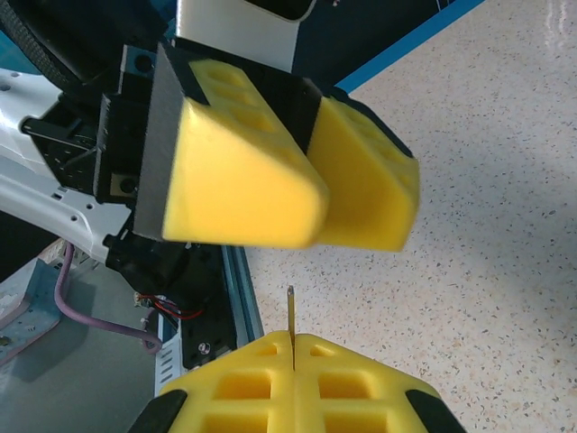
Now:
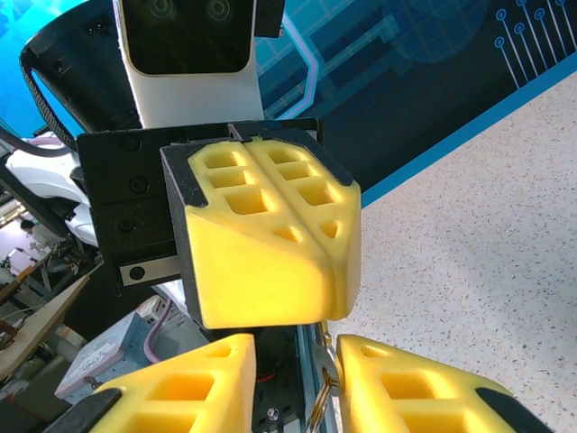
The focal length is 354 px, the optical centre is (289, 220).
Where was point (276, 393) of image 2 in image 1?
[206, 328]
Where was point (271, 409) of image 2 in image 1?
[202, 344]
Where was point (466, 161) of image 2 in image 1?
[389, 85]
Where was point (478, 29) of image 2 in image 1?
out of view
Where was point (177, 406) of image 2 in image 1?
on the gripper
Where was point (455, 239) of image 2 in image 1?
hidden
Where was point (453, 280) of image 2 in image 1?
hidden
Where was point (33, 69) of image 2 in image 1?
moved
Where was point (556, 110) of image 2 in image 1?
[473, 35]
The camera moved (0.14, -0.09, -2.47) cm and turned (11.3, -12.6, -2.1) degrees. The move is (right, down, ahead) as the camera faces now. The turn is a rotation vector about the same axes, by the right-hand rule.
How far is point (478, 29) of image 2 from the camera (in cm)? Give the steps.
Same point in image 1: out of view, so can't triangulate
Estimated depth ~ 61.7 cm
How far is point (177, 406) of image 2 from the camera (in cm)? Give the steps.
Same point in image 1: it moves with the camera, so can't triangulate
Estimated depth ~ 5.9 cm
